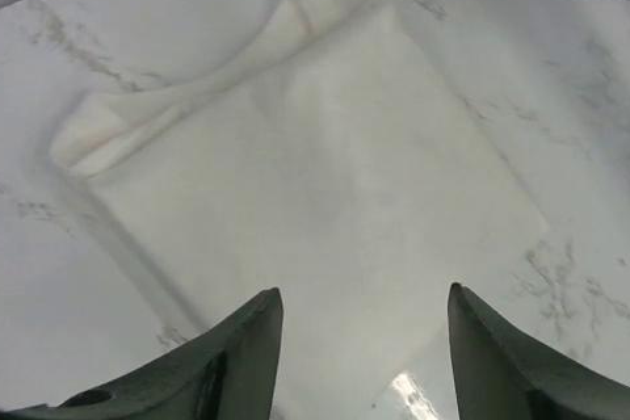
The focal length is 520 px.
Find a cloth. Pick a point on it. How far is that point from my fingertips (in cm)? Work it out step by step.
Where the fingertips would meet: at (362, 298), depth ≈ 14.9 cm
Cloth: at (322, 169), depth ≈ 33.2 cm
Forward = object depth − fingertip depth = 33.2 − 14.9 = 18.3 cm
Right of the fingertips ≈ -2.8 cm
Down from the fingertips ≈ -6.0 cm
Distance = √(forward² + right² + down²) = √(18.3² + (-2.8)² + (-6.0)²) = 19.5 cm
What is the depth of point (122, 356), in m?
0.310
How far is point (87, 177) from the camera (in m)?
0.297
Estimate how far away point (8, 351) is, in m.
0.291
